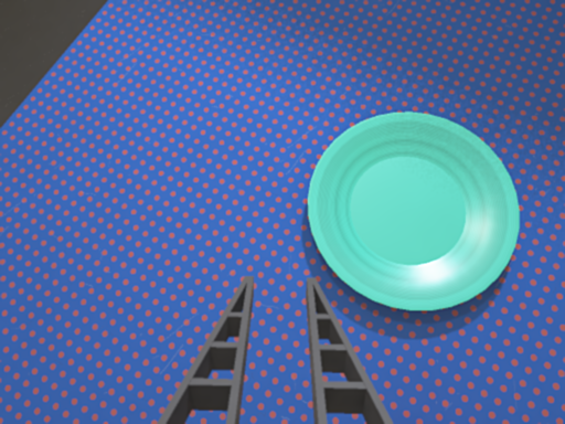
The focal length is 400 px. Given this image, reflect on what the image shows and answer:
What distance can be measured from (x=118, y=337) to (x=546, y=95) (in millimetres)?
503

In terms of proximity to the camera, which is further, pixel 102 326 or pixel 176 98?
pixel 176 98

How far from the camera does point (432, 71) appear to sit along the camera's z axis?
44.3 cm

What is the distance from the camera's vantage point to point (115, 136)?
0.445 m

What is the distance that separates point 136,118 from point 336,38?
0.806ft

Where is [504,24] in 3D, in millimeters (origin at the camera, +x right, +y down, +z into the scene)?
(252, -212, 454)

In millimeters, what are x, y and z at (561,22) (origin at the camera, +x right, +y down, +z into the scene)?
(313, -213, 451)

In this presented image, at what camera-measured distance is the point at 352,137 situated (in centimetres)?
40.8

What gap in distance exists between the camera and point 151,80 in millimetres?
462

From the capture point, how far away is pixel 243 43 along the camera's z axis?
469 millimetres

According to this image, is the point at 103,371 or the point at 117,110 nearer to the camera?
the point at 103,371

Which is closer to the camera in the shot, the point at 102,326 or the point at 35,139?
the point at 102,326

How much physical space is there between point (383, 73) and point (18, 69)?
154.3 cm

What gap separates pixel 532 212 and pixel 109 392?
0.438 meters

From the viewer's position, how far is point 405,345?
1.201 feet

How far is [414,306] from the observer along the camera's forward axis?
35.6cm

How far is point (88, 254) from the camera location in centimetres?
40.8

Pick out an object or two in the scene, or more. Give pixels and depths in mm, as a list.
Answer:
- plate [413, 211]: 396 mm
